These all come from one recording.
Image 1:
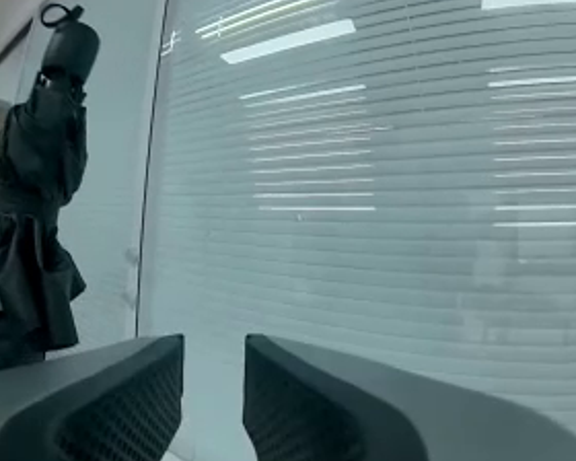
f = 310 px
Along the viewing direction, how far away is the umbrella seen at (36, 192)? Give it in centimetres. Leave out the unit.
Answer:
17
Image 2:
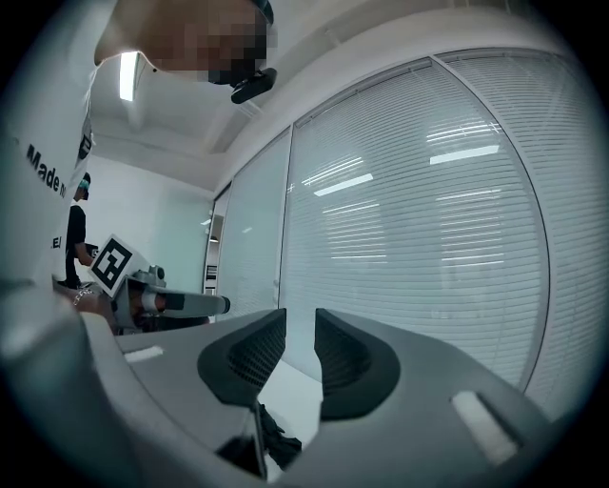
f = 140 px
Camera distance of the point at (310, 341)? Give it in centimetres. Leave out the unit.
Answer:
63
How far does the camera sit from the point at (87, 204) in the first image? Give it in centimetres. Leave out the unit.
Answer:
82
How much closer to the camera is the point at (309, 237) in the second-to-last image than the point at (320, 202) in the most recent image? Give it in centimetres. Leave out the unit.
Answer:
22
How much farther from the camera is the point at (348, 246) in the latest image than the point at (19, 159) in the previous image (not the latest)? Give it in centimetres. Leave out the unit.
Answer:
45
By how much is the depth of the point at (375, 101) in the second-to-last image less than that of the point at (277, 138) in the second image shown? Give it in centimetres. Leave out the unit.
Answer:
80
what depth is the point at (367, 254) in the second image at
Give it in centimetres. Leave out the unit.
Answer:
54
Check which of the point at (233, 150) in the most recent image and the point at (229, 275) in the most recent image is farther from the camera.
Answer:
point at (233, 150) in the most recent image
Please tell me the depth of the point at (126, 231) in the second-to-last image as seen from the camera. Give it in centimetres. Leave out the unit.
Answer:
72
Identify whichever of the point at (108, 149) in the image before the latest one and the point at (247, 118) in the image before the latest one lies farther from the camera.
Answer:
point at (108, 149) in the image before the latest one
